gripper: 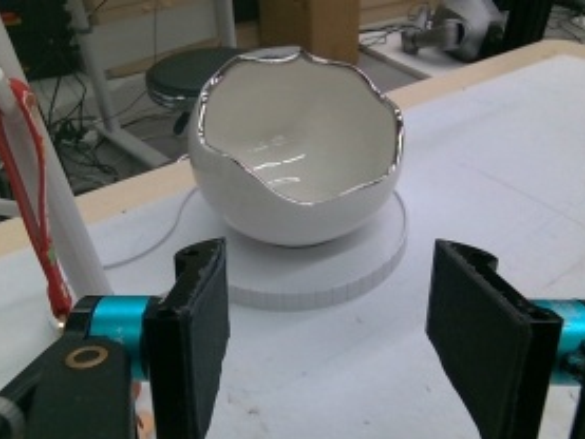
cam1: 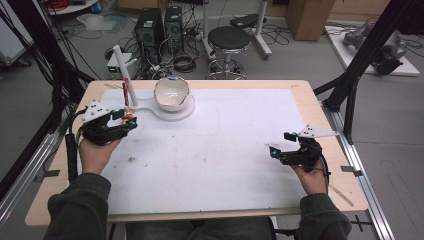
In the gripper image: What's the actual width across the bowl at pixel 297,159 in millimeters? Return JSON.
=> {"estimate_mm": 127}
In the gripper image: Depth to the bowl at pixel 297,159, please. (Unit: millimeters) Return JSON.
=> {"estimate_mm": 337}
